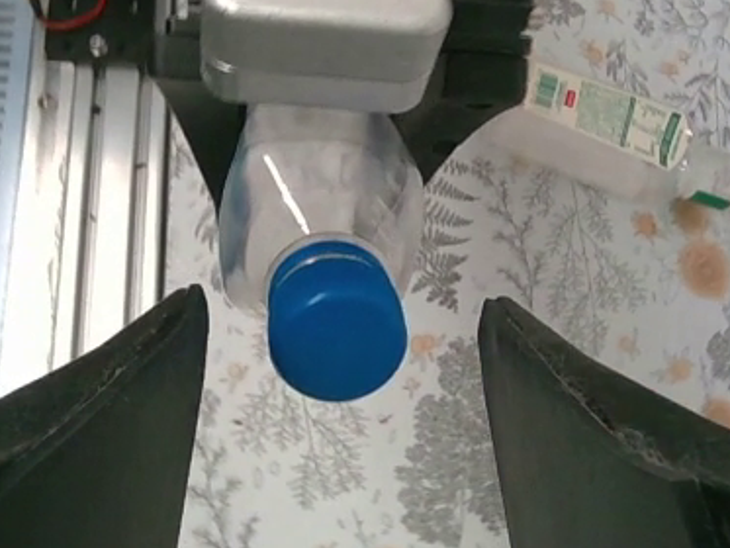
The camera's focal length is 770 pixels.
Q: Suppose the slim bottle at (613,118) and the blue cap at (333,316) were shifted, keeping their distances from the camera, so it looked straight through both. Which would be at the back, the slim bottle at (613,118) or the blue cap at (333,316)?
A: The slim bottle.
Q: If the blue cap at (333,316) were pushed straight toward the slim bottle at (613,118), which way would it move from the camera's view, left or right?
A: Right.
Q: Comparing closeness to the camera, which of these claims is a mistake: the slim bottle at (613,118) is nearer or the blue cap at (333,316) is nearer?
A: The slim bottle is nearer.
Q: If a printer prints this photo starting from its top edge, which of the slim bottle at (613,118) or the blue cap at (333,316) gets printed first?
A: The slim bottle.
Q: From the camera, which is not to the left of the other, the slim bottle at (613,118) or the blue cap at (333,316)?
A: The slim bottle.
